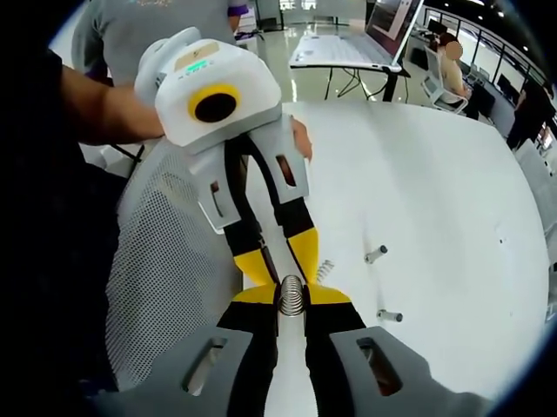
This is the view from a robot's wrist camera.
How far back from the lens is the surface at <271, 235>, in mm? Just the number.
284

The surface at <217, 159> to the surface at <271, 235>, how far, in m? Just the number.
0.180

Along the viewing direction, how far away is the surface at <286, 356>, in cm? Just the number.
19.1

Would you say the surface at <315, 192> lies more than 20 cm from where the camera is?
Yep

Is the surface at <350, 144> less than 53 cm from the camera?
Yep

